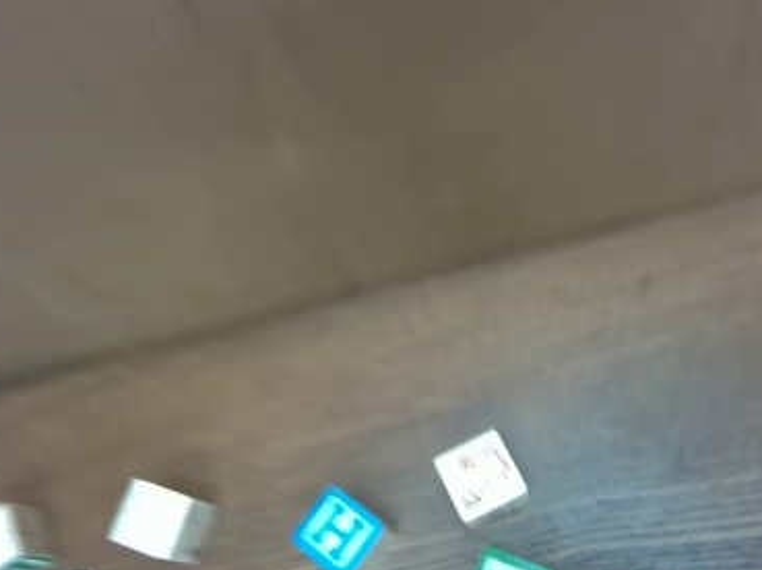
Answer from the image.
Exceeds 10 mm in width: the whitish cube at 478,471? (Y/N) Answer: Y
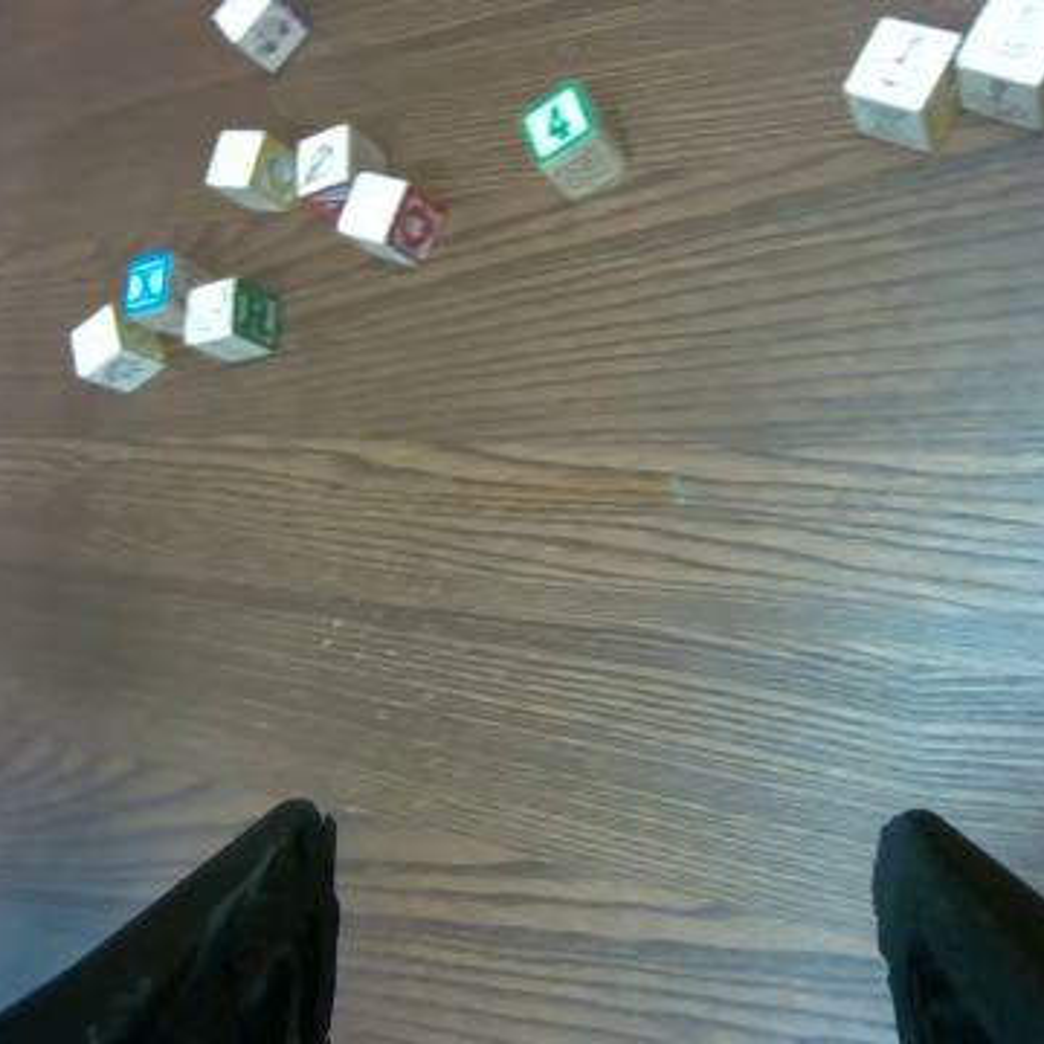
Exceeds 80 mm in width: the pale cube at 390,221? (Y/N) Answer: N
